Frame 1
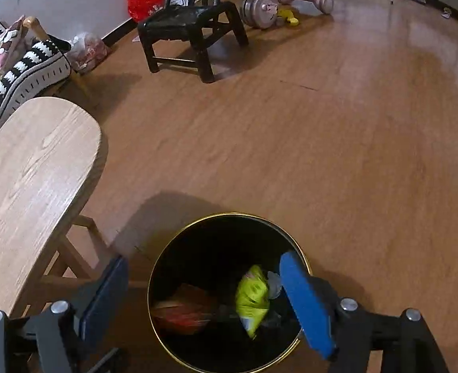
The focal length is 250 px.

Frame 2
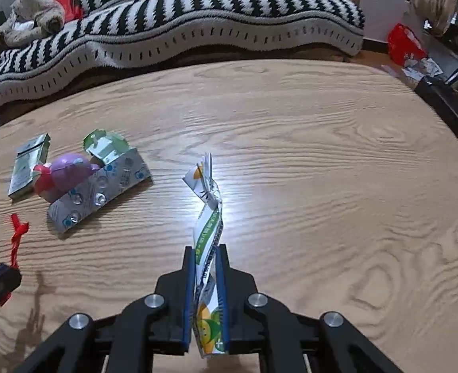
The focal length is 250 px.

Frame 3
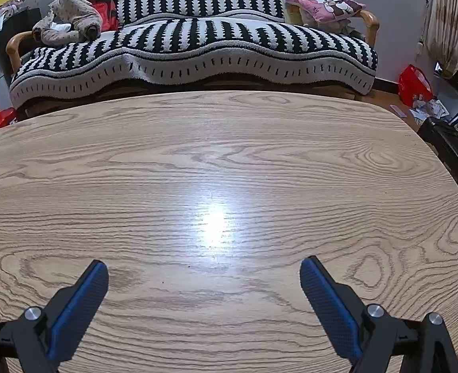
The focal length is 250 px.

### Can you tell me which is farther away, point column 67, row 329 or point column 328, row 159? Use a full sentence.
Of the pair point column 67, row 329 and point column 328, row 159, the one farther out is point column 328, row 159.

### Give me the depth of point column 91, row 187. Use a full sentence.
The z-distance from the camera to point column 91, row 187 is 281mm.

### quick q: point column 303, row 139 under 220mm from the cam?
no

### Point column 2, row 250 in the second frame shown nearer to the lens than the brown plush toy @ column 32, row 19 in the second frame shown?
yes

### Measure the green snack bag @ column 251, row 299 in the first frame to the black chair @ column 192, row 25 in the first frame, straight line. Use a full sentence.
The black chair @ column 192, row 25 in the first frame lies at a distance from the green snack bag @ column 251, row 299 in the first frame of about 949mm.

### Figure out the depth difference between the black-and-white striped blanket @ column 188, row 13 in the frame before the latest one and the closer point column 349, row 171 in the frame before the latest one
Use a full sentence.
Relative to point column 349, row 171 in the frame before the latest one, the black-and-white striped blanket @ column 188, row 13 in the frame before the latest one is further back by 397mm.

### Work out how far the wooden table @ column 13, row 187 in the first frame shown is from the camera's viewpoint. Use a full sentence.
The estimated depth of the wooden table @ column 13, row 187 in the first frame shown from the camera is 252mm.

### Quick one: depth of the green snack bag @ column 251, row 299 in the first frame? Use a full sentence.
The green snack bag @ column 251, row 299 in the first frame has a depth from the camera of 320mm.

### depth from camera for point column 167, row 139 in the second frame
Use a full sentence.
The distance from the camera to point column 167, row 139 in the second frame is 271mm.

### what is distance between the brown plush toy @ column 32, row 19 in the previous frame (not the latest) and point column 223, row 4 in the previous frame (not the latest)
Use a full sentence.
Measured point to point, the brown plush toy @ column 32, row 19 in the previous frame (not the latest) and point column 223, row 4 in the previous frame (not the latest) are 927mm apart.

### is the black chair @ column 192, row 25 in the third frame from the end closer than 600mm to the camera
no

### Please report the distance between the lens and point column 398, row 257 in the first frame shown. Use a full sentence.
Point column 398, row 257 in the first frame shown appears at a camera distance of 499mm.

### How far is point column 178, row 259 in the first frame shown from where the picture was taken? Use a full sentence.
Point column 178, row 259 in the first frame shown sits 394mm from the camera.

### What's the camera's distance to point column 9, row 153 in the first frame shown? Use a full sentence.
Measured from the camera, point column 9, row 153 in the first frame shown is 313mm away.

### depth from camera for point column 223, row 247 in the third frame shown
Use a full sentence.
The distance between the lens and point column 223, row 247 in the third frame shown is 235mm.

